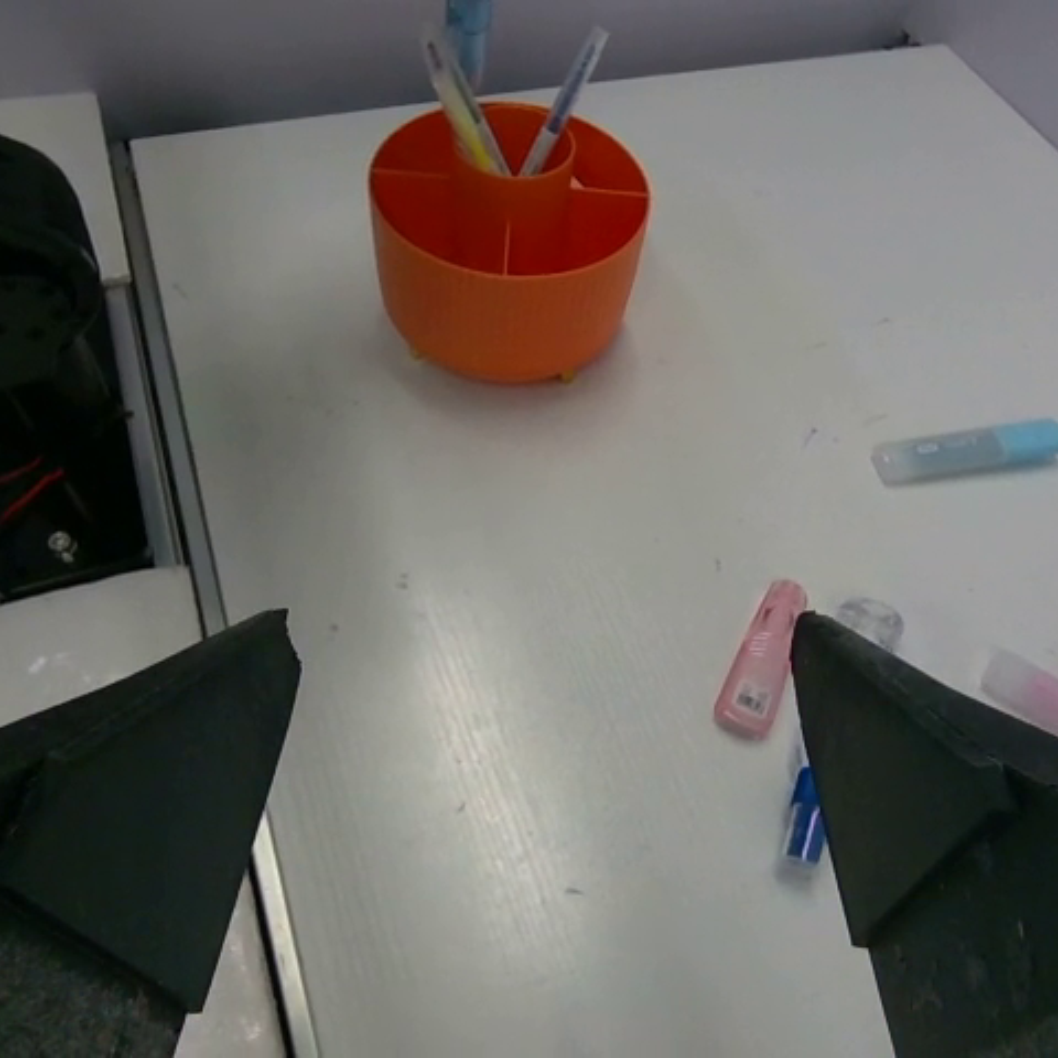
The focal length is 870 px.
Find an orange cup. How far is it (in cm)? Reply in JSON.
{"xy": [503, 270], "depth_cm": 44.5}
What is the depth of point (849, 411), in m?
0.519
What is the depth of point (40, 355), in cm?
36.2
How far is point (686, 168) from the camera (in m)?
0.633
